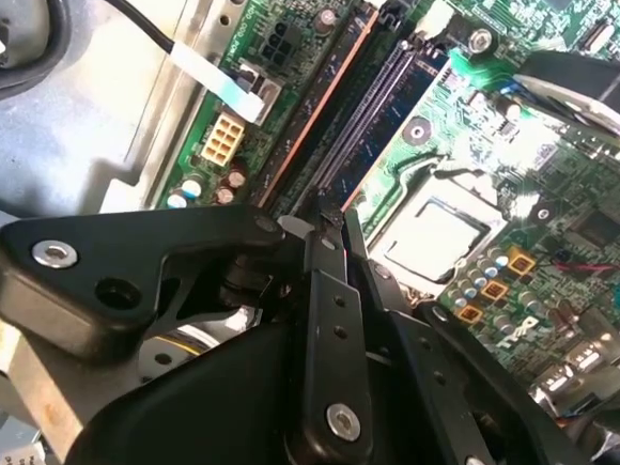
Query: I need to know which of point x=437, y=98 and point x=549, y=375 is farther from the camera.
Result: point x=549, y=375
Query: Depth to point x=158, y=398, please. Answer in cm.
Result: 6.0
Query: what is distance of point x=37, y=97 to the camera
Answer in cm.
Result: 18.1
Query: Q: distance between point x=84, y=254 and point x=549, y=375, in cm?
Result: 26.5
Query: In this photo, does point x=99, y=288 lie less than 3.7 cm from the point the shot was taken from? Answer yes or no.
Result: No.
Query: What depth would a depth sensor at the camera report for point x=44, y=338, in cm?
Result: 6.6
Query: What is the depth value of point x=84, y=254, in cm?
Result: 7.3
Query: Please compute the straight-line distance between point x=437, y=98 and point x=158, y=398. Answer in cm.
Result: 15.1
